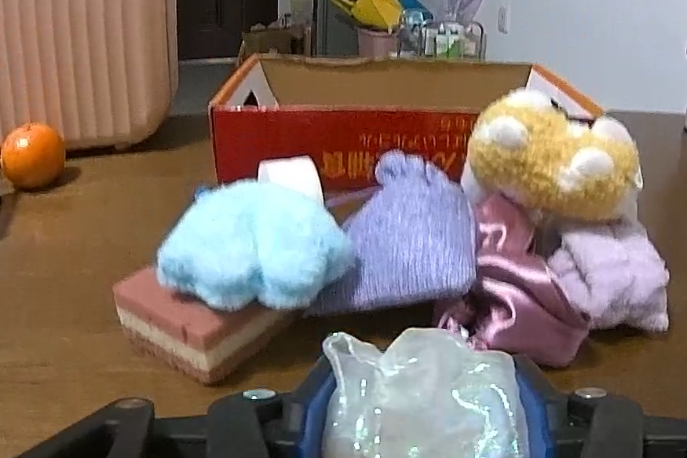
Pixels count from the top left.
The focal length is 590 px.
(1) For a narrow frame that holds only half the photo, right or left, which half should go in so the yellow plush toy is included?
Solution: Right.
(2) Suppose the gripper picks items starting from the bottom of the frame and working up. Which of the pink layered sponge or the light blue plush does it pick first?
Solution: The pink layered sponge.
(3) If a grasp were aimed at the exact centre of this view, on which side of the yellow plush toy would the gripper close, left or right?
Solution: Left.
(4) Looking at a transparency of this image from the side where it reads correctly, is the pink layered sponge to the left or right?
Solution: Left.
